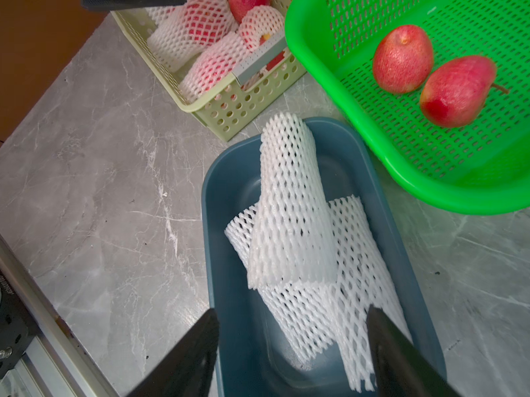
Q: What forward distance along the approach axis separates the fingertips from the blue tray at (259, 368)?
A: Looks like 6 centimeters.
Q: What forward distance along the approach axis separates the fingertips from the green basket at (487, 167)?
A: Looks like 15 centimeters.
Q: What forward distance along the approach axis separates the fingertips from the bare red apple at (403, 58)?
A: Looks like 20 centimeters.
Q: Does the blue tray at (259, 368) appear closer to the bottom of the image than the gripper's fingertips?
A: Yes.
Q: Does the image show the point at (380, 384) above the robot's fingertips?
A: No.
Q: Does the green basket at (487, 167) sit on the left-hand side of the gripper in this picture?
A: no
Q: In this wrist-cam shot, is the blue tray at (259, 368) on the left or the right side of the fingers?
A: The blue tray at (259, 368)? left.
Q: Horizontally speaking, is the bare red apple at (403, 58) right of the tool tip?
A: yes
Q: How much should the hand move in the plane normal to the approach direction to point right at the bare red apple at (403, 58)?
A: Move 11 centimeters right and 10 centimeters up.
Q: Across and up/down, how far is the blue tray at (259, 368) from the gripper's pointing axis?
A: You'd move 3 centimeters left and 16 centimeters down.
